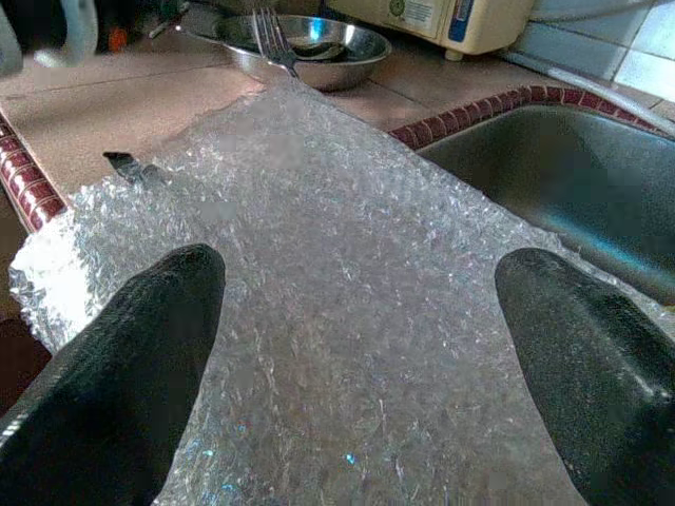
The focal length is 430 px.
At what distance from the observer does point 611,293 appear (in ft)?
0.234

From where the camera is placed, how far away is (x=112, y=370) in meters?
0.058

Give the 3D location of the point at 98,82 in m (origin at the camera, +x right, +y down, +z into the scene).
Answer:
(-0.196, -0.137, 0.349)

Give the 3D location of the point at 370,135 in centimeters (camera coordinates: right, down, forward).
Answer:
(1.8, -5.8, 21.8)

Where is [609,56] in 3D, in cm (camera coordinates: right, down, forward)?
(30.7, -21.4, 46.9)

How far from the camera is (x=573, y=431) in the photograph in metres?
0.072

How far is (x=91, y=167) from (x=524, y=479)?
0.262m

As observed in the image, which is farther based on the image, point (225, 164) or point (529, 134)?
point (529, 134)

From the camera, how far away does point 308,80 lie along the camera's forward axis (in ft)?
1.155

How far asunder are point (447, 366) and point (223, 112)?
0.588 ft

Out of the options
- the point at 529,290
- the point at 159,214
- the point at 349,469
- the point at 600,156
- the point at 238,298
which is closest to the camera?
the point at 529,290

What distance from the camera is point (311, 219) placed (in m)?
0.183

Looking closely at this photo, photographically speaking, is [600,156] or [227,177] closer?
[227,177]

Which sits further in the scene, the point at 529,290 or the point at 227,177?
the point at 227,177

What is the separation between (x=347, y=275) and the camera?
16.1cm

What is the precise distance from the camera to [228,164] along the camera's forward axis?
0.694 feet

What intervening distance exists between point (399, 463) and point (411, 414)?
0.56 inches

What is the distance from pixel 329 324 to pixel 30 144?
9.48 inches

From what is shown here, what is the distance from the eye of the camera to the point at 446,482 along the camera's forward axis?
0.362 feet

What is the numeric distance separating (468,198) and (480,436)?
4.12 inches

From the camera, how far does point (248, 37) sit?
37.4cm

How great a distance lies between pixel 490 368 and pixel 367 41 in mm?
366

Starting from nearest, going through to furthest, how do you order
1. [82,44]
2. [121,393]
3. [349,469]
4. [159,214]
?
[121,393] < [349,469] < [159,214] < [82,44]
